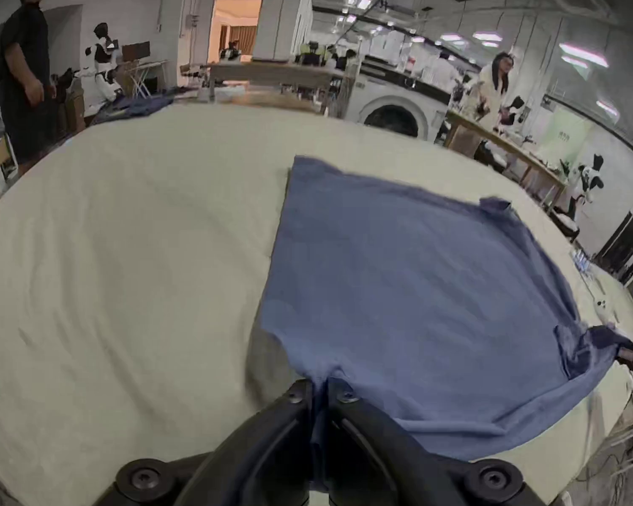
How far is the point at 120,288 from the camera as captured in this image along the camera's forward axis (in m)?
0.189

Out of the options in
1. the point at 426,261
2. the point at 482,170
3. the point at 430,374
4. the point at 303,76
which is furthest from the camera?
the point at 303,76

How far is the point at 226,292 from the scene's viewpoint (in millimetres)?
216

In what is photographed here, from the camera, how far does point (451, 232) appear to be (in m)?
0.361

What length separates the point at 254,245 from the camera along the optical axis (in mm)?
265

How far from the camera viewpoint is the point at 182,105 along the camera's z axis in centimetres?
74.9

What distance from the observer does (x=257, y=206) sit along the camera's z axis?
12.56 inches

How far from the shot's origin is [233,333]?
19.0cm

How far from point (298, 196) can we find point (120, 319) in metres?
0.275

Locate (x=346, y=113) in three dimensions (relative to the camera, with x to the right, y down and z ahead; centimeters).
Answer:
(17.1, -80.3, 123.9)

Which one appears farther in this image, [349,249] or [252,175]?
[252,175]

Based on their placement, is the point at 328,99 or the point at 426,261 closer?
the point at 426,261

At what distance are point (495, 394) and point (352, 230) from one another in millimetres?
253

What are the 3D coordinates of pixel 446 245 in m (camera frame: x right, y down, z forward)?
(0.197, -0.014, 0.333)

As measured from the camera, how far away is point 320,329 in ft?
0.672

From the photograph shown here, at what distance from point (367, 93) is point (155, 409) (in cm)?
148.1

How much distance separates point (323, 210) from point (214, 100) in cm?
158.2

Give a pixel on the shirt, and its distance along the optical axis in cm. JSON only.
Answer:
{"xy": [414, 284], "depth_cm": 26.6}
